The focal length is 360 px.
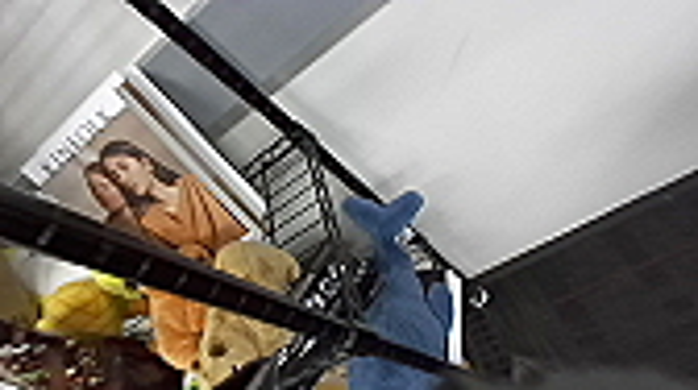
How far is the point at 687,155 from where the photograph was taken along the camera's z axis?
37.14 inches

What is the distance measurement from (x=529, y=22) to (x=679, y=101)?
0.493m

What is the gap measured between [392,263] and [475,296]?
2.000 ft

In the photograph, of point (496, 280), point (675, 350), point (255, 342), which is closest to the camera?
point (255, 342)

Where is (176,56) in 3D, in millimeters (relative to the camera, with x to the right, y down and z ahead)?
(-197, -173, 438)

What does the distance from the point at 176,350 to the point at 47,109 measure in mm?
378

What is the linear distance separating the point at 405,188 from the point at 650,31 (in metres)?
0.501

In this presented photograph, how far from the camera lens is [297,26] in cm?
45.4

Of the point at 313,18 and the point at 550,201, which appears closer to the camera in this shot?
the point at 313,18

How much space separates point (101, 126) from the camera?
39.8 centimetres

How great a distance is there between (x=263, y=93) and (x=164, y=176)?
0.529 ft

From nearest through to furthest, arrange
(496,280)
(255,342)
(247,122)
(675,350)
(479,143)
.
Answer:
1. (255,342)
2. (247,122)
3. (479,143)
4. (675,350)
5. (496,280)

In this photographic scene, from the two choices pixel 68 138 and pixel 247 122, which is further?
pixel 247 122

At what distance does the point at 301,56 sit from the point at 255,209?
0.216 metres

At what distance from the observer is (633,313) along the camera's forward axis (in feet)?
3.345

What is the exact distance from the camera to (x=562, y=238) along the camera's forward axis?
1158mm

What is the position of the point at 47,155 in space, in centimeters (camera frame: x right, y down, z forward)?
(-33.0, -4.9, 40.9)

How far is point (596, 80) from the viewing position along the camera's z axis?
2.205 ft

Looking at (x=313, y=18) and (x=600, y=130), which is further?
(x=600, y=130)

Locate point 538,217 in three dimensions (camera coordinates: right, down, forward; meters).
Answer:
(0.571, 0.056, 1.037)

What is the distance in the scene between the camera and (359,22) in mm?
484

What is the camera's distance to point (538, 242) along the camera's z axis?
1164 mm

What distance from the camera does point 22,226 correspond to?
0.143 metres
